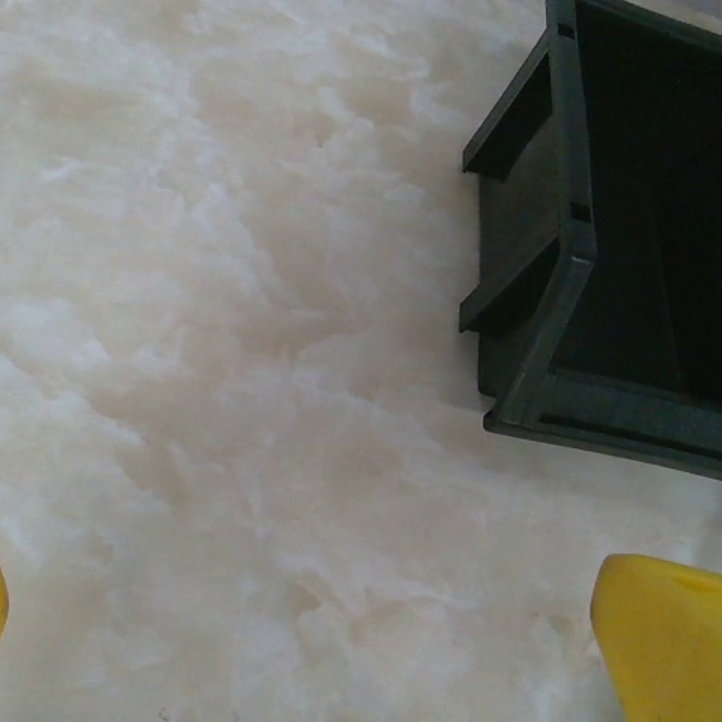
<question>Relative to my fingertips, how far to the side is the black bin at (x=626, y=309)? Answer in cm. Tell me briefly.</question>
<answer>15.4 cm to the right.</answer>
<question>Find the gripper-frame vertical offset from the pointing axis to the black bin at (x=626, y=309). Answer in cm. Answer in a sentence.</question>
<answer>Shift 2.5 cm down.</answer>
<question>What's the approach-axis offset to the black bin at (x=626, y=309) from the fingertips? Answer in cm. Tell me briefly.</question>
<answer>Around 19.2 cm forward.</answer>
